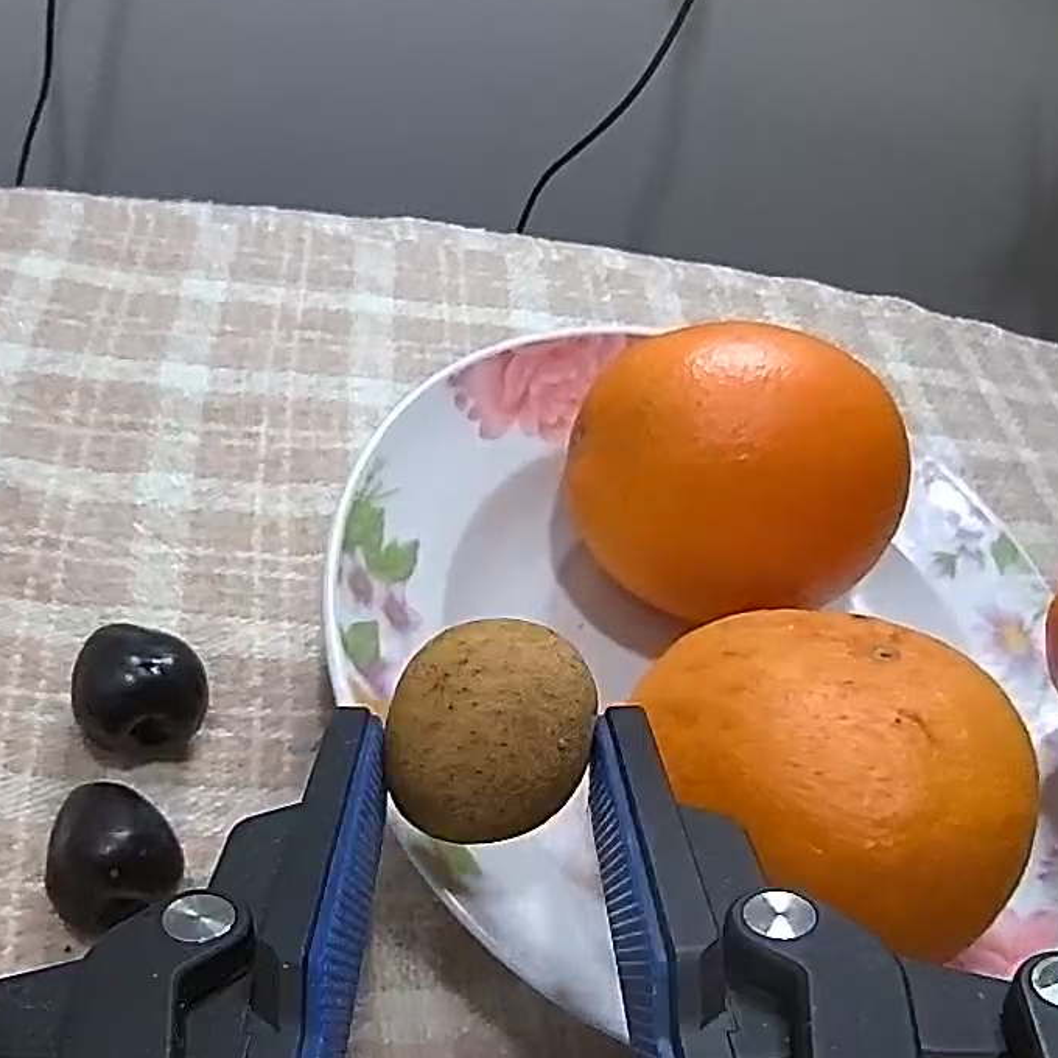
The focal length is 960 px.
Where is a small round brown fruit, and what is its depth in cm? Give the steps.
Location: (493, 702)
Opposite edges: (465, 841), (511, 619)
Size in the image = √((511 - 465)² + (841 - 619)²) = 227 px
True size ≈ 2.9 cm
Distance from the camera = focal length × true size / size in the image = 960 × 2.9 / 227 = 12.3 cm
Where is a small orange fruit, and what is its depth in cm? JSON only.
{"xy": [736, 456], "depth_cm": 17.7}
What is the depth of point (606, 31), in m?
0.415
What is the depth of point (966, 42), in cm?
43.4
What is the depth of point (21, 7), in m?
0.352
